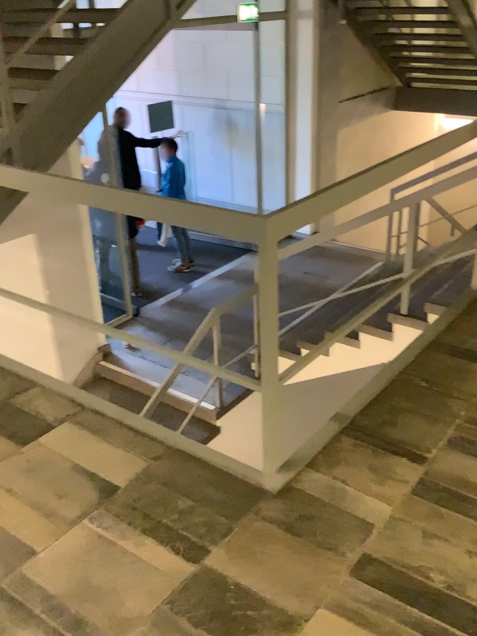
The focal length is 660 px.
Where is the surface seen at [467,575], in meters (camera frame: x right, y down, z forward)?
(0.62, 0.69, 1.81)

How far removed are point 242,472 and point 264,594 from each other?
1.60 feet

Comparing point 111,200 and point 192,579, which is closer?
point 192,579

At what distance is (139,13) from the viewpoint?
402 centimetres

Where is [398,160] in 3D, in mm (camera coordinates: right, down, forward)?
(608, -598, 2489)

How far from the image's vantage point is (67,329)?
8.78 feet

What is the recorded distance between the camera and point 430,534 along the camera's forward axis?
6.41 feet

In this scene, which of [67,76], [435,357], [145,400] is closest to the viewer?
[145,400]

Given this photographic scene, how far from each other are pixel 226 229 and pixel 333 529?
942mm

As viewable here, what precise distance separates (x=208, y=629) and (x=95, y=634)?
11.1 inches

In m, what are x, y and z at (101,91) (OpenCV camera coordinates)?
(-0.79, -1.32, 3.83)

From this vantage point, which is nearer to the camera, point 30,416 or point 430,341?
point 30,416

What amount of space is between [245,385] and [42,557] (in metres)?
0.80

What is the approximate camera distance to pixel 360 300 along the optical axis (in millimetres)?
2679

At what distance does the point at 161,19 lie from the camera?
410 centimetres

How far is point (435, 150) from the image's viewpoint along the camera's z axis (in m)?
2.67

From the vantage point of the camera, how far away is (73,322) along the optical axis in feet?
8.77

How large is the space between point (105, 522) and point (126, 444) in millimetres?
381

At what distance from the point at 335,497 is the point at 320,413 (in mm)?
397

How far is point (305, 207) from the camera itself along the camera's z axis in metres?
1.96

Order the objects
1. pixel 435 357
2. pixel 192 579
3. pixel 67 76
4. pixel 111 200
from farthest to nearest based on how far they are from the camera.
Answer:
pixel 67 76
pixel 435 357
pixel 111 200
pixel 192 579

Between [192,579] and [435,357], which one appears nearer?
[192,579]

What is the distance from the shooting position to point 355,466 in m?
2.24
